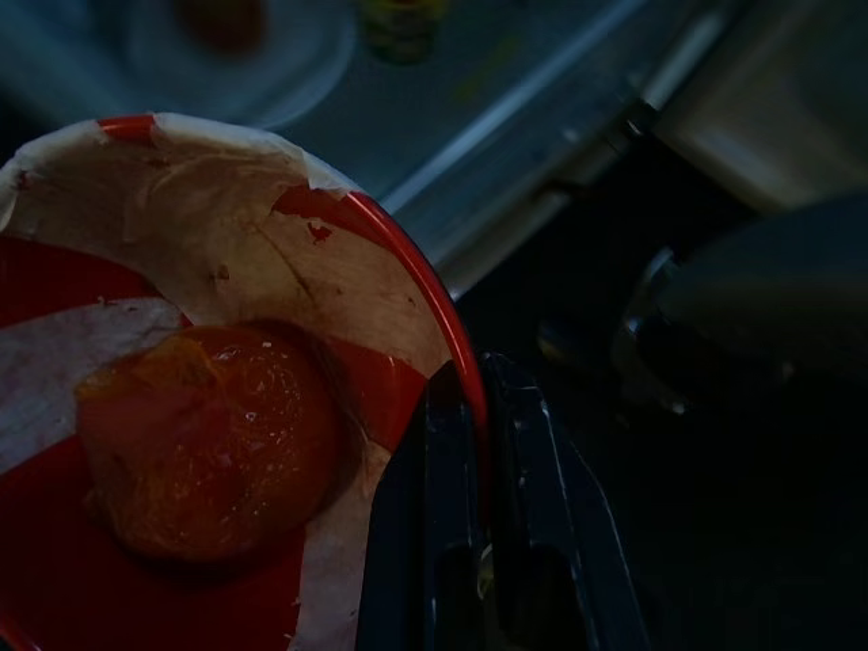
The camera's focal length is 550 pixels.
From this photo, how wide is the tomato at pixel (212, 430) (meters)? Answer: 0.066 meters
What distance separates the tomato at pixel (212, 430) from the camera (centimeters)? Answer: 12.6 centimeters
